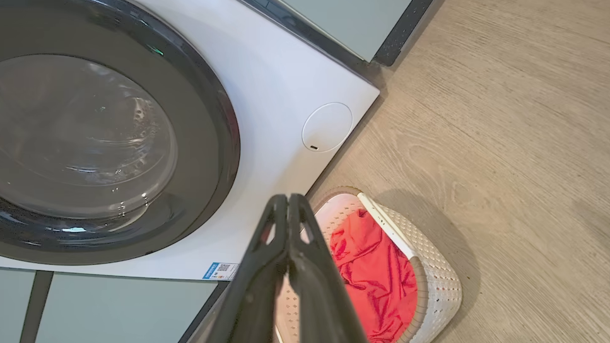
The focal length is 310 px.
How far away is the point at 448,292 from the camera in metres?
0.39

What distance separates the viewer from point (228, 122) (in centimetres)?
47.6

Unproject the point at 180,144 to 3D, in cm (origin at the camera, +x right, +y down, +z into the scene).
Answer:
(-20.5, -4.4, 49.6)

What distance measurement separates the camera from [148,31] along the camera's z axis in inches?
13.97

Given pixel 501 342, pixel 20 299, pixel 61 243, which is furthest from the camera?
pixel 20 299

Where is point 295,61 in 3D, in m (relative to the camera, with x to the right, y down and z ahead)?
(-0.016, -0.181, 0.501)

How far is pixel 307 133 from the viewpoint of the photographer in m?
0.60

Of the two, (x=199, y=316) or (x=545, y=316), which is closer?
(x=545, y=316)

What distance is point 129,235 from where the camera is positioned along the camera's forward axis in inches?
22.41

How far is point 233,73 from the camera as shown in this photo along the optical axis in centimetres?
46.9

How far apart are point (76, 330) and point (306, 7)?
874mm

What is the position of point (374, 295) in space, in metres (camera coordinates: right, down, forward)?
(0.101, 0.182, 0.477)

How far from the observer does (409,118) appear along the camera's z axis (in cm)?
58.6

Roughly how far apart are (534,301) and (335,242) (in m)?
0.27

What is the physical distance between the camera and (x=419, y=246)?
0.39 metres

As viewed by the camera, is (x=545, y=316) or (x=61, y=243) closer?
(x=545, y=316)

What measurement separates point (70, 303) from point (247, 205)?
0.45 metres

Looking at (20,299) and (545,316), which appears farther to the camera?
(20,299)

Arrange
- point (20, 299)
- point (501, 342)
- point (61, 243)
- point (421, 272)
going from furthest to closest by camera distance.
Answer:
point (20, 299)
point (61, 243)
point (501, 342)
point (421, 272)

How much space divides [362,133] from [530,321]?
409 mm

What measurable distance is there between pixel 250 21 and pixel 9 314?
766 millimetres

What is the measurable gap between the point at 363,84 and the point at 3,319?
2.895 ft

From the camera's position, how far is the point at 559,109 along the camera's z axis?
0.41m
